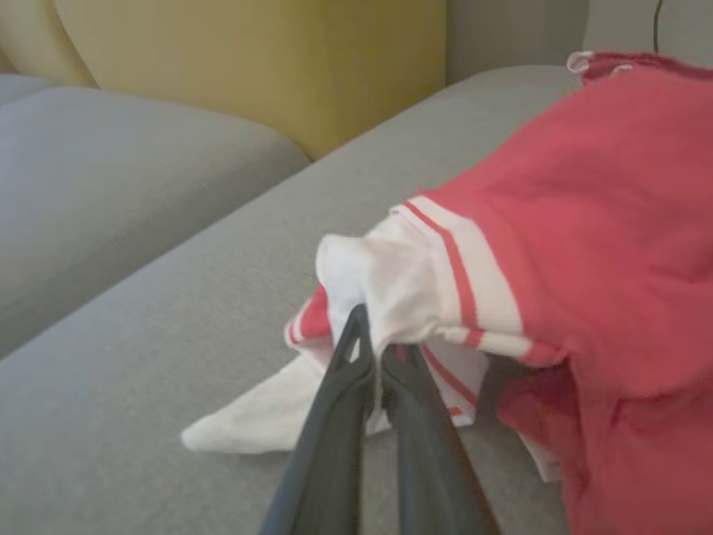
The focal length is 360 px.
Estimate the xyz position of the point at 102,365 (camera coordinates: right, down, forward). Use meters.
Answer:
(-0.157, 0.061, 0.226)

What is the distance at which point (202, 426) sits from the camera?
0.149 m

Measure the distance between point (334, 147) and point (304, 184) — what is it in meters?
0.256

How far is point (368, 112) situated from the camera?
57.0cm

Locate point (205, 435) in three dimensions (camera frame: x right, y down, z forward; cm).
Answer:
(-6.2, 6.9, 14.7)

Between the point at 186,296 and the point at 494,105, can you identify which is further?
the point at 494,105

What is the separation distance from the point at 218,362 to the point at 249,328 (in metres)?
0.026

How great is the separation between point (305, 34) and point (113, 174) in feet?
1.073

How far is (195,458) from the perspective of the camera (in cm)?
16.5

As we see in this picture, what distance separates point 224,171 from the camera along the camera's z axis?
1.695 ft

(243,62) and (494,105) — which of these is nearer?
(494,105)

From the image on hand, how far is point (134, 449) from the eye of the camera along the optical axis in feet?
0.573

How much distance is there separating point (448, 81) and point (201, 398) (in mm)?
718

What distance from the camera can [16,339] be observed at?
0.367m

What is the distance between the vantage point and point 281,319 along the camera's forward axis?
220 mm

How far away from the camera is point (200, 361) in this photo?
0.684ft

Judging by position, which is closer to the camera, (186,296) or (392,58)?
(186,296)
